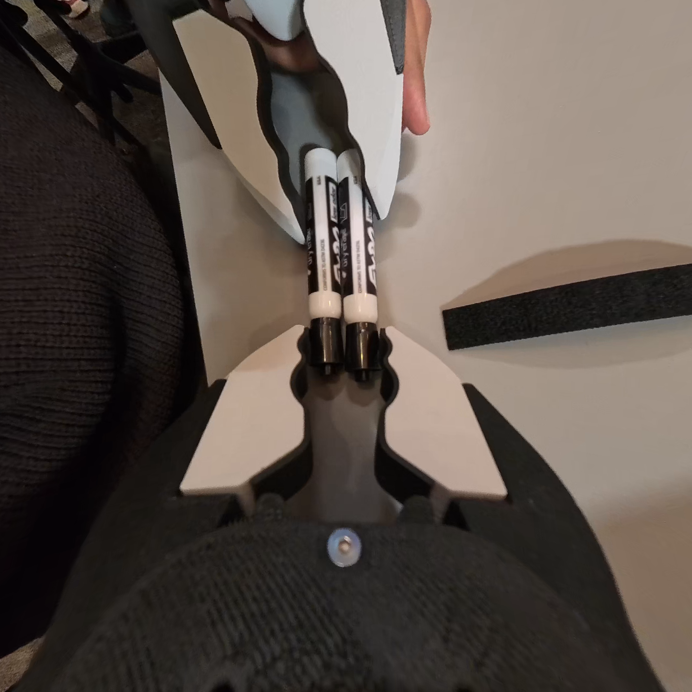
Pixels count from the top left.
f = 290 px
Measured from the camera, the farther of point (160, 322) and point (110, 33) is point (110, 33).
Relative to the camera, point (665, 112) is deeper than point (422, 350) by 3.8 cm.
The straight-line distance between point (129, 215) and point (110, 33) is 155.8 cm.
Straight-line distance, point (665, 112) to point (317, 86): 19.1 cm.
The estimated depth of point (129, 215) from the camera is 18.5 cm.
